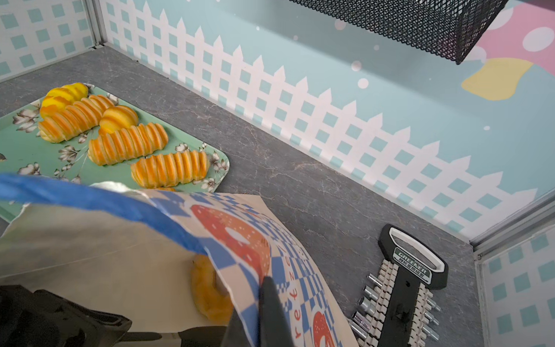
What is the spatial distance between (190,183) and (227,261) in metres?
0.452

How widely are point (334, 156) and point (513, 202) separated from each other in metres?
0.355

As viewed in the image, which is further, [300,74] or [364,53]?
[300,74]

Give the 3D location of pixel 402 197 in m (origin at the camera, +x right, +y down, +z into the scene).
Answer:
(0.302, 0.052, 0.644)

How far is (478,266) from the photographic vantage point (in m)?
0.586

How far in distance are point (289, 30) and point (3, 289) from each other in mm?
550

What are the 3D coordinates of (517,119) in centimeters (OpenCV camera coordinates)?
(41.0, -8.8, 45.9)

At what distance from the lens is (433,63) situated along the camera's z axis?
17.99 inches

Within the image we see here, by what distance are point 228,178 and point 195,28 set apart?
38.3 centimetres

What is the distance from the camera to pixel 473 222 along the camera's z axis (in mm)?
608

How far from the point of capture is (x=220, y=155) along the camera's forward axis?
1.809 feet

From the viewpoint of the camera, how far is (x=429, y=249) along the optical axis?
54.5cm

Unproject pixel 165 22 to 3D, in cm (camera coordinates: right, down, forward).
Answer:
(-30.6, -38.7, 63.6)

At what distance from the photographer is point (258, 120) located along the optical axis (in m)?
0.694

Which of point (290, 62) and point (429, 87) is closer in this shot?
point (429, 87)

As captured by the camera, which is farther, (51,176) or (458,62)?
(51,176)

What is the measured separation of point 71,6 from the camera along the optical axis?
25.71 inches

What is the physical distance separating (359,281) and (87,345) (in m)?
0.423

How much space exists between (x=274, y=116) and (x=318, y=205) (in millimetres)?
252

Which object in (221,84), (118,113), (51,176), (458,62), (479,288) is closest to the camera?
(458,62)

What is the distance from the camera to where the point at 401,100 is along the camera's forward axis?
513 mm

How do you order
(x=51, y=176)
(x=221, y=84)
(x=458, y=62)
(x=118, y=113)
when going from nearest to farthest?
(x=458, y=62) < (x=51, y=176) < (x=118, y=113) < (x=221, y=84)

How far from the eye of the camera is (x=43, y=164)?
0.437 m
